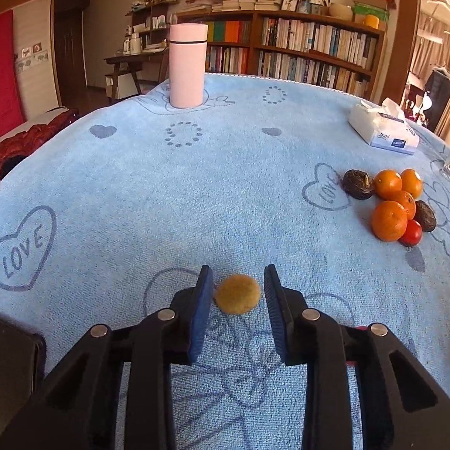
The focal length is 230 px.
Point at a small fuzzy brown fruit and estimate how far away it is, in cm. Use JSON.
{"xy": [238, 294], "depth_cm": 12.9}
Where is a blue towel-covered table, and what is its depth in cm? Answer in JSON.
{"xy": [129, 191], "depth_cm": 18.9}
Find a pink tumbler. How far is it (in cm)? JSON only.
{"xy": [187, 68], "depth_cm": 32.0}
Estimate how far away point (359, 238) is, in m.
0.191
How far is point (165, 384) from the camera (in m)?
0.045
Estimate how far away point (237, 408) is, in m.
0.092
